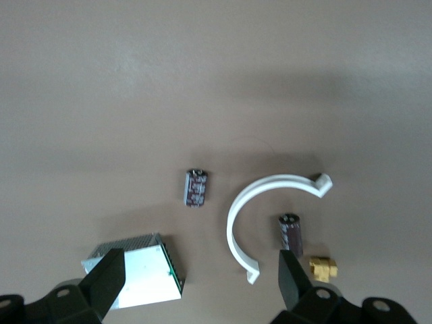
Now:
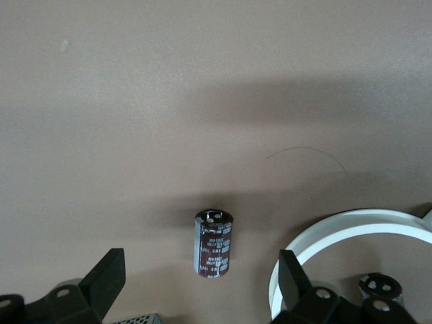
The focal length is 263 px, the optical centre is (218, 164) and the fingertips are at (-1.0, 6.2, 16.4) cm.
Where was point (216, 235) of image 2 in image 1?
[197, 182]
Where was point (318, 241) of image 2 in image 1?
[254, 189]
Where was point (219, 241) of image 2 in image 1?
[199, 186]
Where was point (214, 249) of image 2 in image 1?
[196, 190]
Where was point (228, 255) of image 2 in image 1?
[204, 195]
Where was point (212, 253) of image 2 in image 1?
[195, 192]
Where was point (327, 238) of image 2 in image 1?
[259, 187]
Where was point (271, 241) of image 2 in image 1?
[230, 191]
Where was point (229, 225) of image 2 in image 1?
[205, 177]
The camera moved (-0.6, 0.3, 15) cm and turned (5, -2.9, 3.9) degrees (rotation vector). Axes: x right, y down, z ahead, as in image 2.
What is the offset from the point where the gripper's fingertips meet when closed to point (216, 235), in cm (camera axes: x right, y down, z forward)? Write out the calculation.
In image 1: (197, 182)
Lens distortion: small
Without the rotation = (197, 182) rotated by (-5, 2.9, -3.9) degrees = (212, 206)
Shift in y = 206 - 235 = -29 px
Pixels from centre = 206 - 164 = 42 px
Depth = (focal length * move down - pixels from centre * move ahead) / shift = (263 * 0.3 - 42 * 15) / (-29) = (78.9 - 630) / (-29) = -551.1 / (-29) = 19.0 cm
Right of the camera = (x - centre x) * depth / focal length = (216 - 218) * 19.0 / 263 = -0.1 cm
Down from the camera = (y - centre y) * depth / focal length = (235 - 164) * 19.0 / 263 = 5.1 cm
Offset = (right, down, depth) - fingertips = (-0.1, 5.1, 19.0) - (-1.0, 6.2, 16.4) = (0.9, -1.1, 2.6) cm
Would closing now pinch that exact spot? no
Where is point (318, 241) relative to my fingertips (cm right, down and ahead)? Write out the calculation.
In image 1: (254, 189)
Lens distortion: small
Without the rotation = (254, 189) rotated by (-5, 2.9, -3.9) degrees = (271, 210)
Shift in x = 271 - 318 = -47 px
Pixels from centre = 271 - 218 = 53 px
Depth = (focal length * move right - pixels from centre * move ahead) / shift = (263 * (-0.6) - 53 * 15) / (-47) = (-157.8 - 795) / (-47) = -952.8 / (-47) = 20.3 cm
Right of the camera ≈ 7.9 cm
Down from the camera ≈ 6.0 cm
Offset = (right, down, depth) - fingertips = (7.9, 6.0, 20.3) - (-1.0, 6.2, 16.4) = (8.9, -0.2, 3.9) cm
Would closing now pinch that exact spot? no
